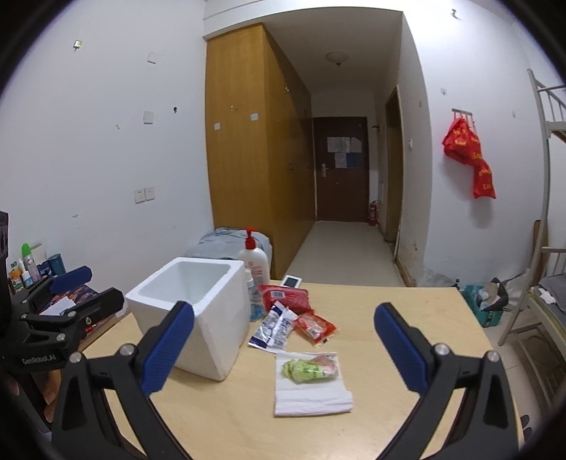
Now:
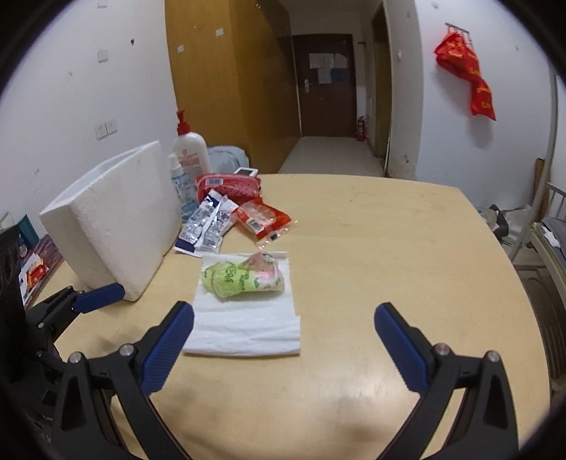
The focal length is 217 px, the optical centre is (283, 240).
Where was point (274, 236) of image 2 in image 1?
[325, 340]
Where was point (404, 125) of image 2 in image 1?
[414, 214]
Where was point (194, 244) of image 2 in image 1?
[266, 342]
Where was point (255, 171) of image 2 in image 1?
[300, 279]
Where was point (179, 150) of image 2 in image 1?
[245, 261]
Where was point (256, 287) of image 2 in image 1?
[323, 375]
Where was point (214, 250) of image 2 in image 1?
[283, 348]
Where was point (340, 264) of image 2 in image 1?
[370, 359]
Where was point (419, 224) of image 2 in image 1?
[423, 326]
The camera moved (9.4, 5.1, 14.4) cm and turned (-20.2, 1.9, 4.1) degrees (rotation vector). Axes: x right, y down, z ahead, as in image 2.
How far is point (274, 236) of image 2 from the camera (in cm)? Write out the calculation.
Same point in image 1: (325, 340)
Lens distortion: too large to triangulate
Estimated depth ≈ 31.1 cm
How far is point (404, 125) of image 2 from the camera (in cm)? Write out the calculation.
Same point in image 1: (414, 214)
Lens distortion: too large to triangulate
Estimated depth ≈ 139.8 cm
